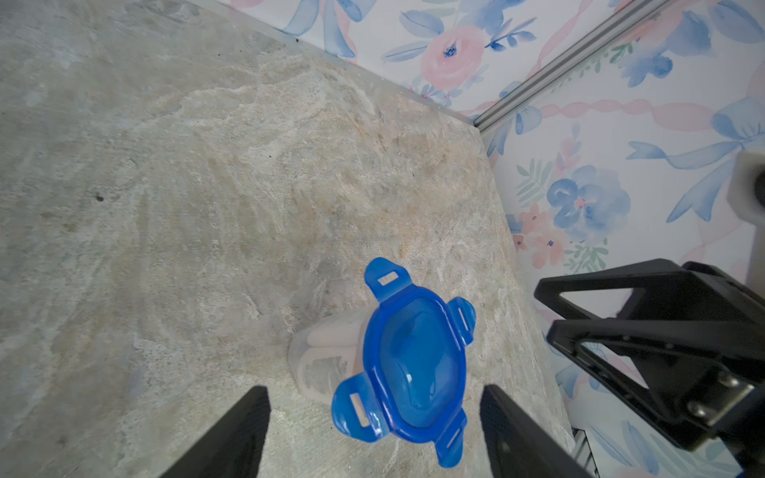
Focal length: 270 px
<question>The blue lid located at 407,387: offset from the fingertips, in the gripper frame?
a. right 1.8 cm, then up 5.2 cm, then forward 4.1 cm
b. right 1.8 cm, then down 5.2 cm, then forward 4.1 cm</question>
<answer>b</answer>
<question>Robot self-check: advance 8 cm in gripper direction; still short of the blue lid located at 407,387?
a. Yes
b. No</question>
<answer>b</answer>
